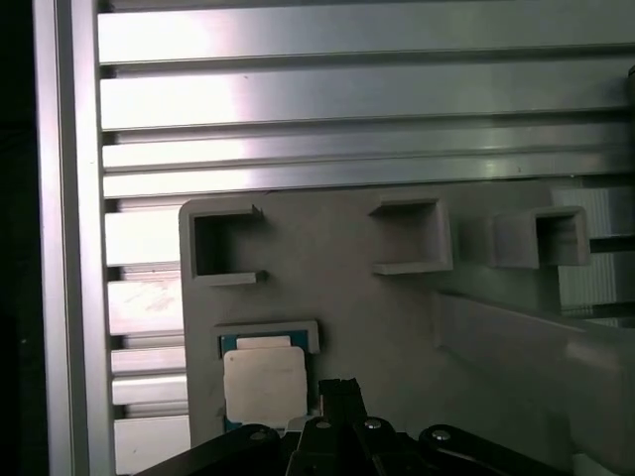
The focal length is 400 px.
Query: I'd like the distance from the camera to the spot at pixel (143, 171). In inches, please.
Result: 9.1 in
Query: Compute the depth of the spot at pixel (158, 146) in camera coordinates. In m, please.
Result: 0.232 m
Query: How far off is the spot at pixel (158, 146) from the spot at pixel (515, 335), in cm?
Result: 20.9 cm
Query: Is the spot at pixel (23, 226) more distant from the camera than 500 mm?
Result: Yes
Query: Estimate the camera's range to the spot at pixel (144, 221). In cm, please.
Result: 23.0 cm
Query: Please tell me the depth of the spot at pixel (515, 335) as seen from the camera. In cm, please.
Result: 13.6 cm
